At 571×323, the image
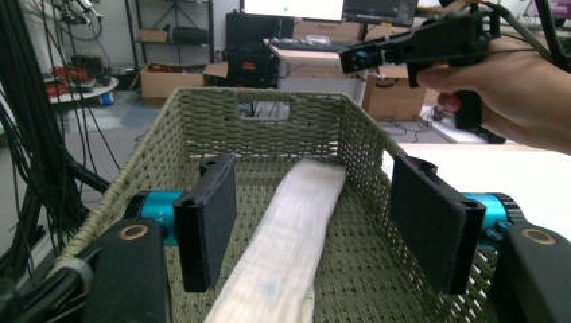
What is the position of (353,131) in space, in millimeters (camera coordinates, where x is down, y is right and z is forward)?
(-42, 98, 416)

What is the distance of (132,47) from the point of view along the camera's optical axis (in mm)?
2694

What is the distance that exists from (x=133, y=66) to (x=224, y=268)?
308.4cm

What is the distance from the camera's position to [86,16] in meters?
2.32

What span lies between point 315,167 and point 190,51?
2929 millimetres

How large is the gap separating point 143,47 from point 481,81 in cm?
330.1

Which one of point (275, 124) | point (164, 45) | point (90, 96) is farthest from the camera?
point (164, 45)

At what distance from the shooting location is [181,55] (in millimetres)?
2984

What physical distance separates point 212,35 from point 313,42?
1373 millimetres

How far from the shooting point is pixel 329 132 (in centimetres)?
47.9

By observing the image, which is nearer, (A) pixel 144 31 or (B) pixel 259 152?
(B) pixel 259 152

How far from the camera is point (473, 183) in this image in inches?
19.11

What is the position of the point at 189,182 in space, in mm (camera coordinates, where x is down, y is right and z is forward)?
(31, -135, 413)

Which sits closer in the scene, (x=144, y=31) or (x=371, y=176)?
(x=371, y=176)

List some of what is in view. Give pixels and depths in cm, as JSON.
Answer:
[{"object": "cloth", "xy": [290, 242], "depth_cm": 31.0}]

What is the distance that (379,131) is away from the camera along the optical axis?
13.19 inches

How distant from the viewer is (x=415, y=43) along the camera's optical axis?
0.25 m

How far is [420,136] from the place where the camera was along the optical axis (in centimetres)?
235.4
